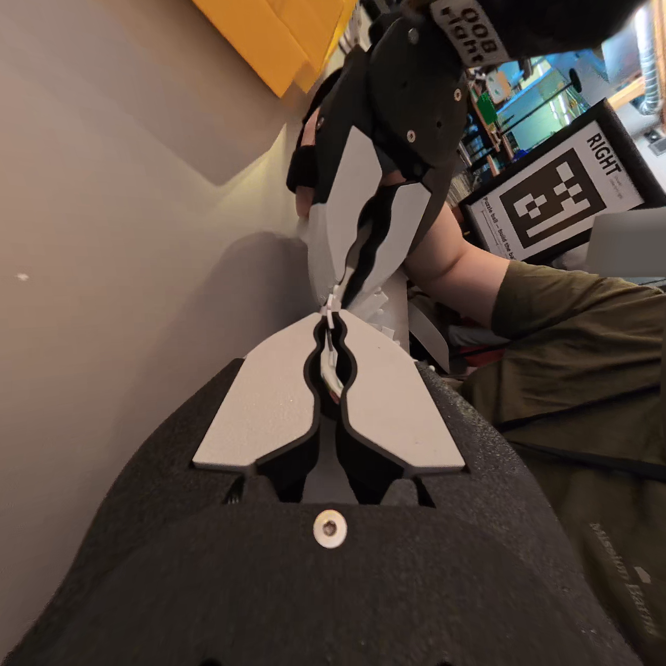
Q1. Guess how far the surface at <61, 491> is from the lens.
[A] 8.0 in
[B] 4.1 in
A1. [B] 4.1 in

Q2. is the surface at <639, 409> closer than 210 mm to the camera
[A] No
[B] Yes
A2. [A] No

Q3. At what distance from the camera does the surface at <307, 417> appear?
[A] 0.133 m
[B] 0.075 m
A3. [B] 0.075 m

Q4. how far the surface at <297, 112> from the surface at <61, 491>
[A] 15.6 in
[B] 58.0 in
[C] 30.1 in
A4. [A] 15.6 in

